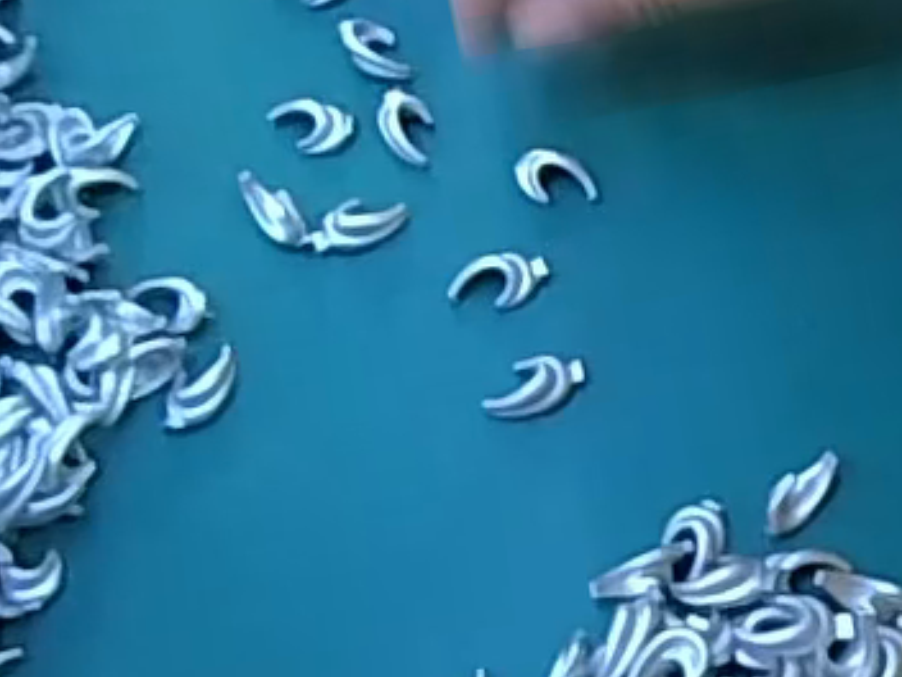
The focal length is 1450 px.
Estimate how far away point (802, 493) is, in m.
0.293
